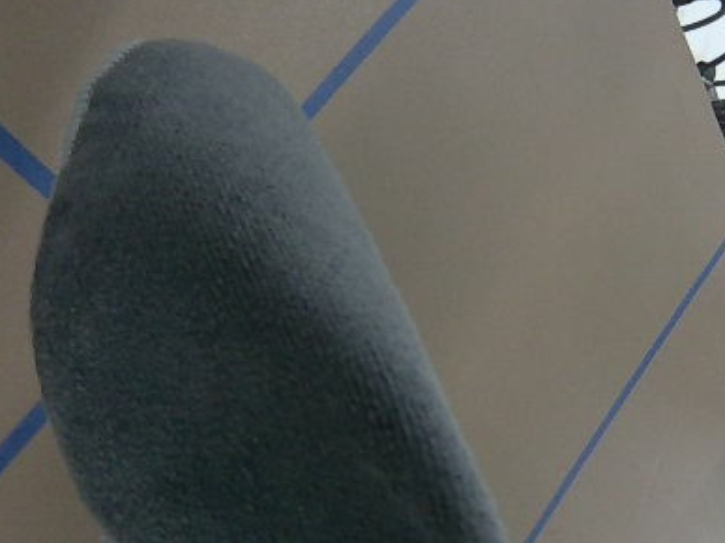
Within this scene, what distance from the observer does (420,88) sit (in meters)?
0.50

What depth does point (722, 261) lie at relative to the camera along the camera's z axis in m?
0.76

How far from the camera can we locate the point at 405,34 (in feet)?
1.58

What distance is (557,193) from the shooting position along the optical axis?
0.60 metres

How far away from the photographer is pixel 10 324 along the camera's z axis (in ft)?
1.29

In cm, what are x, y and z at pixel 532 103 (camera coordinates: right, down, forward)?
(11.2, -11.0, 56.0)

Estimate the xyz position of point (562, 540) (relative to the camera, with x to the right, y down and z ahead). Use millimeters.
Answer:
(163, 219, 713)

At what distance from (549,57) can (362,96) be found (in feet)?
0.50

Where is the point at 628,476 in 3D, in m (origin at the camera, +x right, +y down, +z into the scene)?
(0.231, 0.178, 0.754)

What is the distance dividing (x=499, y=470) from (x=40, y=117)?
0.41 meters

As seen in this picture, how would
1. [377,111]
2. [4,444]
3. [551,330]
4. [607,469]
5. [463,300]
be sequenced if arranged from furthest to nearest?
[607,469] → [551,330] → [463,300] → [377,111] → [4,444]

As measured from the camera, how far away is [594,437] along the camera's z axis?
2.312ft

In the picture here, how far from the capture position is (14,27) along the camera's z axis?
362 millimetres

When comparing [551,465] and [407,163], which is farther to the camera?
[551,465]

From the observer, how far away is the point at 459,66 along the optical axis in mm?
513

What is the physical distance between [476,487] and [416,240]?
0.36 meters

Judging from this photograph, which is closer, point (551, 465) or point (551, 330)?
point (551, 330)

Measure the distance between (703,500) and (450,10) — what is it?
0.60 m

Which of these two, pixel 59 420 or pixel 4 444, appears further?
pixel 4 444

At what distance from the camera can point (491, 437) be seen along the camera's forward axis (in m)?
0.62

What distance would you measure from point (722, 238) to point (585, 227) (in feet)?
0.65

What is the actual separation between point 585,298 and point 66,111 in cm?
40.7

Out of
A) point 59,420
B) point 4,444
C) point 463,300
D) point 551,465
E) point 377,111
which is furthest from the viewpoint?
point 551,465
